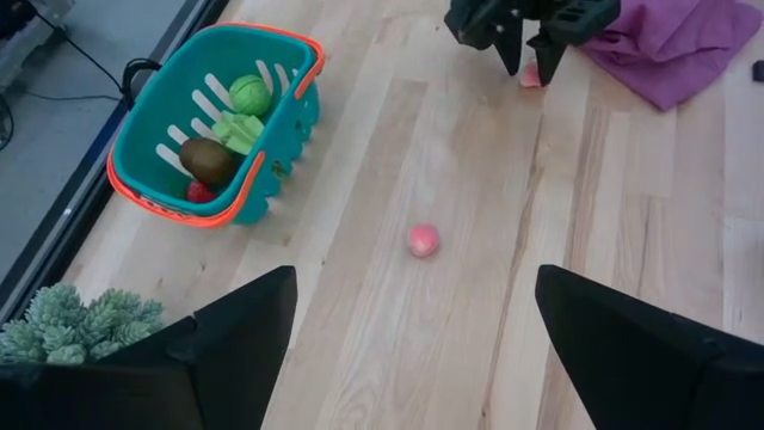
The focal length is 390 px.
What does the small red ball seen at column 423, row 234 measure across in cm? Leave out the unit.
3.0

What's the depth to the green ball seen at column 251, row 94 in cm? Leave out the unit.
46.7

